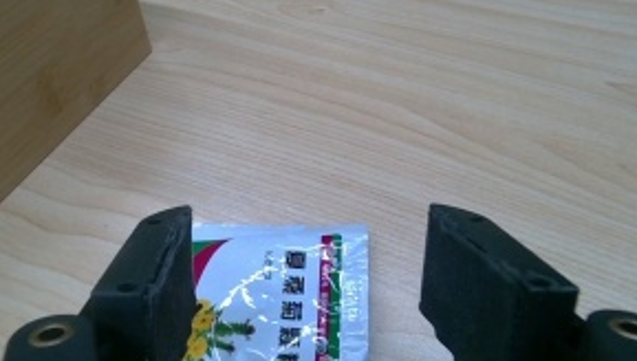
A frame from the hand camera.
**Which is at a greater distance from the camera, the tea sachet located at (276, 311) or point (281, 190)?**
It would be point (281, 190).

**point (252, 113) vs point (635, 276), which is further away**
Looks like point (252, 113).

**How much more distant than point (29, 234) is point (494, 62) in cm?**
Looks like 7.7 centimetres.

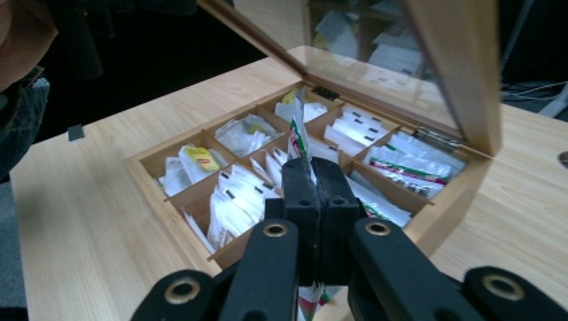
**Which is at a greater distance from the camera, point (205, 167) or point (316, 82)?**
It would be point (316, 82).

**point (194, 265) vs point (371, 228), which is further away**
Looks like point (194, 265).

**How much more distant than point (90, 229) is point (18, 174) in cm?**
Looks like 7.8 centimetres.

